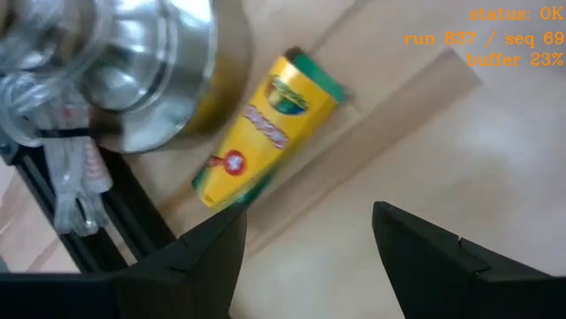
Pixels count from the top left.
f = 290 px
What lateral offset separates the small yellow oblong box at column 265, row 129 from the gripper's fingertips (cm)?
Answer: 2.2 to the left
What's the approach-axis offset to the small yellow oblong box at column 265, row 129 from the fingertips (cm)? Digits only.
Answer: 5.6
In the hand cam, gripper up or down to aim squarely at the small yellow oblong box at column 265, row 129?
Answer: up
